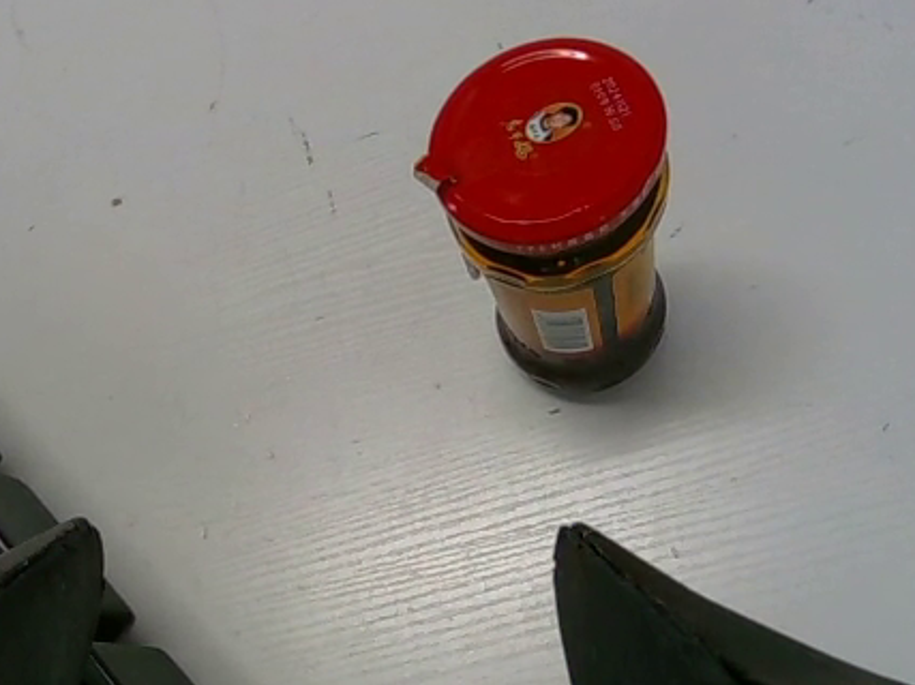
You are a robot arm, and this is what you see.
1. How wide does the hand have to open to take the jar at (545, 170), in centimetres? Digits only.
6
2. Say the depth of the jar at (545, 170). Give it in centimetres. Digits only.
23
